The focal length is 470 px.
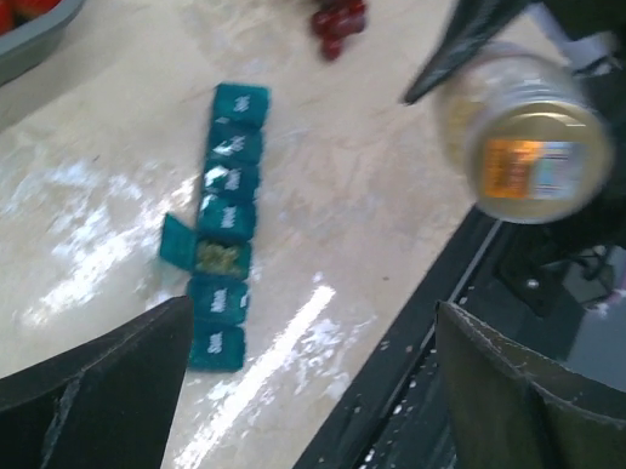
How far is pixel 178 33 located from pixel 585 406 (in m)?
0.382

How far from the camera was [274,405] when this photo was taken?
32.6cm

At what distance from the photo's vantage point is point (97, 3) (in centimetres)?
35.0

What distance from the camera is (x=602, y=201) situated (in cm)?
38.5

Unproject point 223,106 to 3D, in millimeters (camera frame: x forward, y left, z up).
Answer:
(341, 64, 92)

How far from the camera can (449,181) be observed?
447 millimetres

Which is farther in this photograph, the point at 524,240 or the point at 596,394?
the point at 524,240

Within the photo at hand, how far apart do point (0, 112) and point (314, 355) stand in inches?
10.33

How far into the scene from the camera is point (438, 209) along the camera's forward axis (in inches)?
16.99

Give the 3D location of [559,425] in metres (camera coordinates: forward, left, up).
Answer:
(0.066, -0.035, -0.028)

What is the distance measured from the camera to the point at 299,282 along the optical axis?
0.357 metres

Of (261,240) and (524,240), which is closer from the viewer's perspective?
(261,240)

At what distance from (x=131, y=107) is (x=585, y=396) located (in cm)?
33.8

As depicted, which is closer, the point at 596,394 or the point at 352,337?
the point at 596,394

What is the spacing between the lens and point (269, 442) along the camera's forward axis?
0.319 m

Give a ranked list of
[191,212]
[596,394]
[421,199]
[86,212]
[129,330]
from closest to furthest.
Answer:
1. [596,394]
2. [129,330]
3. [86,212]
4. [191,212]
5. [421,199]

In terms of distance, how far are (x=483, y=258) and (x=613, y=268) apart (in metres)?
0.178

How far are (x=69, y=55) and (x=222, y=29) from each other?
0.386 ft

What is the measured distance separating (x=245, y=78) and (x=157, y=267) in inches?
6.66

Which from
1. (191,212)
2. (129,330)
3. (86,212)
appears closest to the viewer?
(129,330)

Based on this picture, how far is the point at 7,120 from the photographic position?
12.04 inches

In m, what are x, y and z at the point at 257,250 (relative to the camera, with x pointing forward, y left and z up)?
(0.351, 0.040, -0.012)

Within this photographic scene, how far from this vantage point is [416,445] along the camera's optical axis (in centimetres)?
35.6
